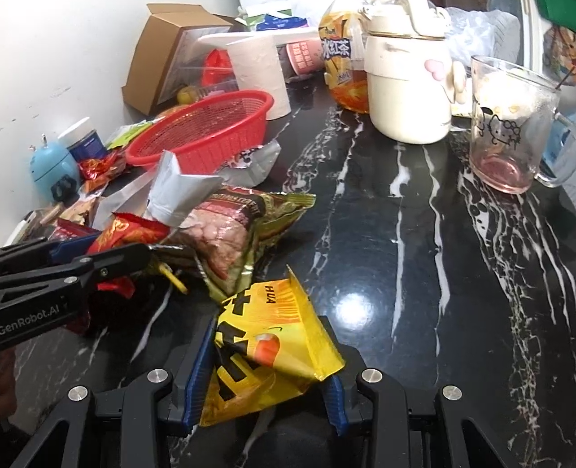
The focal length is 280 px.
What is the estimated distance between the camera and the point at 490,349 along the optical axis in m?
0.112

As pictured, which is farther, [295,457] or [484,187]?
[484,187]

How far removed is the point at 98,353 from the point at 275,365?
15.7 cm

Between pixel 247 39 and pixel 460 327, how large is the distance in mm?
390

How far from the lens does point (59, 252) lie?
0.140 m

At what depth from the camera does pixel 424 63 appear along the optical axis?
0.638ft

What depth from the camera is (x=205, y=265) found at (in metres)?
0.163

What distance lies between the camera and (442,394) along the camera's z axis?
63mm

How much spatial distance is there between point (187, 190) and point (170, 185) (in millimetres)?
14

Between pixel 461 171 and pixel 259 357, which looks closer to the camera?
pixel 259 357

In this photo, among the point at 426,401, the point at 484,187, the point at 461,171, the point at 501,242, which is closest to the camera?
the point at 426,401

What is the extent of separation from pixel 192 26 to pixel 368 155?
460mm

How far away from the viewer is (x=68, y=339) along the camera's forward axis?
0.533 ft

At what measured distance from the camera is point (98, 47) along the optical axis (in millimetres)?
412

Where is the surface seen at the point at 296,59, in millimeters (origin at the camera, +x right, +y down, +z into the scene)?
(26, -386, 522)

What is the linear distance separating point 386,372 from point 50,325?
15.9cm

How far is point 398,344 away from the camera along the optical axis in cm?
13.0

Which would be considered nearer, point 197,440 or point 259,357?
point 259,357

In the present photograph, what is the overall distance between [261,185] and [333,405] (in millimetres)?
216

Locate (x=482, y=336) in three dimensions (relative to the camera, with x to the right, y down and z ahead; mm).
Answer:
(111, 55, 119)

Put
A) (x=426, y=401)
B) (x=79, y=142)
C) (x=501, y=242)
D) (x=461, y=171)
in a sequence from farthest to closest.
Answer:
(x=79, y=142) → (x=461, y=171) → (x=501, y=242) → (x=426, y=401)

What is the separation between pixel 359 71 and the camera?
302 millimetres

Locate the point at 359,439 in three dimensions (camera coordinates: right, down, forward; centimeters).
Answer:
(3.5, 9.4, 9.8)
